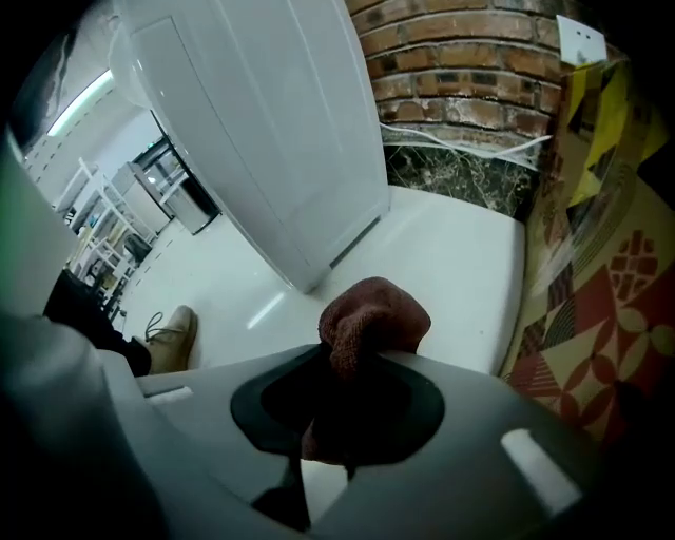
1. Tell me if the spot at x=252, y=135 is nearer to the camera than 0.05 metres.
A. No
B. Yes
A
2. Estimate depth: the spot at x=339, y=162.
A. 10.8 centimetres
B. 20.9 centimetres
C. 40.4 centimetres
B
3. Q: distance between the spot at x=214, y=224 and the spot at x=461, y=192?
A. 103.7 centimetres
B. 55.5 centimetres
A
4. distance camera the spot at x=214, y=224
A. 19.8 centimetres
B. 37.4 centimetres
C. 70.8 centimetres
C
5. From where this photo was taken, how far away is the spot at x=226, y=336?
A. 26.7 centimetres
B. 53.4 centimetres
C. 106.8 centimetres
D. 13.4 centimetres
A
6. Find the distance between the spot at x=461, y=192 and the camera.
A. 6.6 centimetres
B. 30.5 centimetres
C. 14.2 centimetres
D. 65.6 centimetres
B
